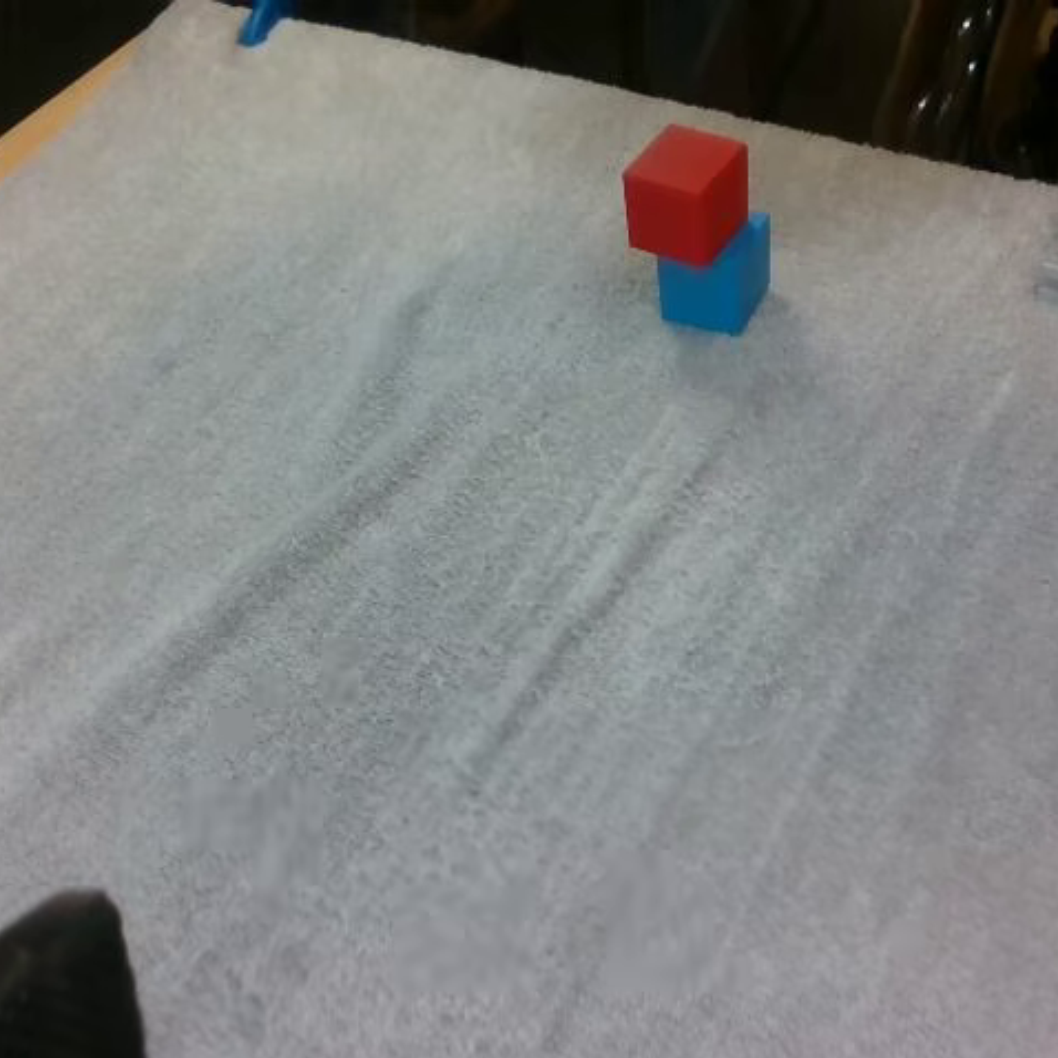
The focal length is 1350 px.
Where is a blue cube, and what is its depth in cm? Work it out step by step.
Position in the image: (718, 271)
Opposite edges: (658, 274), (769, 274)
Apparent span = 769 - 658 = 111 px
Actual span ≈ 4.9 cm
Depth = focal length * actual span / apparent span = 1350 * 4.9 / 111 = 59.6 cm
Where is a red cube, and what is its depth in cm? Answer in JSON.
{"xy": [689, 193], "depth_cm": 53.5}
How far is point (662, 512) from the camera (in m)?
0.515
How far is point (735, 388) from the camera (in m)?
0.557
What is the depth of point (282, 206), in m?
0.692
